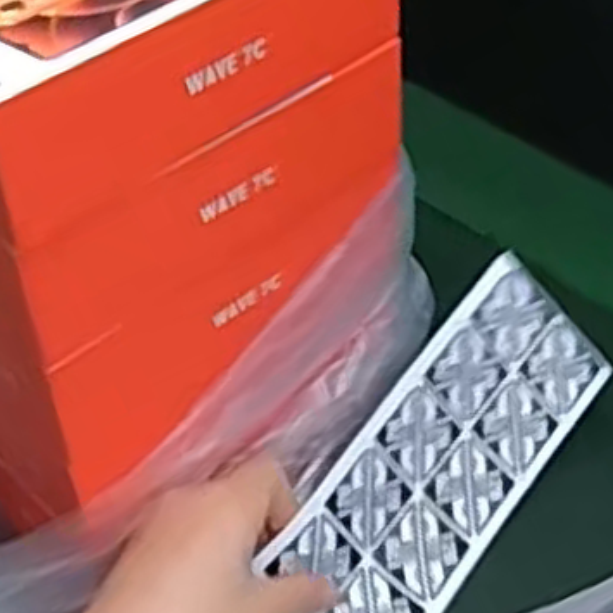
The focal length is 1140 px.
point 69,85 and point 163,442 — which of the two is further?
point 163,442

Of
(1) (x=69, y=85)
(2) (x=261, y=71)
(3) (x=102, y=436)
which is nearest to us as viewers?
(1) (x=69, y=85)

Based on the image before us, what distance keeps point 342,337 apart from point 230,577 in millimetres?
125

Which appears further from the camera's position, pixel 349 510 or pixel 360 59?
pixel 349 510

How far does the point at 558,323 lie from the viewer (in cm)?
56.8

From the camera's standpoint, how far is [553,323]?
56.8cm

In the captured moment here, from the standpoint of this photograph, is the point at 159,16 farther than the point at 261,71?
No

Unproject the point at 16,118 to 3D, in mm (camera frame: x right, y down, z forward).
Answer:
(-86, -56, 339)

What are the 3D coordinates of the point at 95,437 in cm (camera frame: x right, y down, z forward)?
(-8.1, 5.0, 44.9)

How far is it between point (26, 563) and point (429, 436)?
7.37 inches

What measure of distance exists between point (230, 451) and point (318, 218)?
0.112 m

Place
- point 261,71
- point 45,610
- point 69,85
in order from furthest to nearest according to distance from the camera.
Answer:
point 45,610 → point 261,71 → point 69,85

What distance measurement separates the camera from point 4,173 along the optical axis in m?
0.350

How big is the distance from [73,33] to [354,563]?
0.277 metres

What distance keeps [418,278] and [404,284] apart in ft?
0.074

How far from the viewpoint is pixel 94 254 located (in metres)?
0.399

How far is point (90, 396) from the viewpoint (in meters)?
0.436

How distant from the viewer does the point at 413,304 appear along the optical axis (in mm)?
562

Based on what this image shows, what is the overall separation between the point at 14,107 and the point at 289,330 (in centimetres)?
18.9

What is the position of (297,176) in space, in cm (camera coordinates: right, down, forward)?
(-0.3, -5.2, 45.3)

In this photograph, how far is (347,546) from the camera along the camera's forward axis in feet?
1.717

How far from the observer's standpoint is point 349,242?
0.497m

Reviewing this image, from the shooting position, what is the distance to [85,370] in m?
0.426
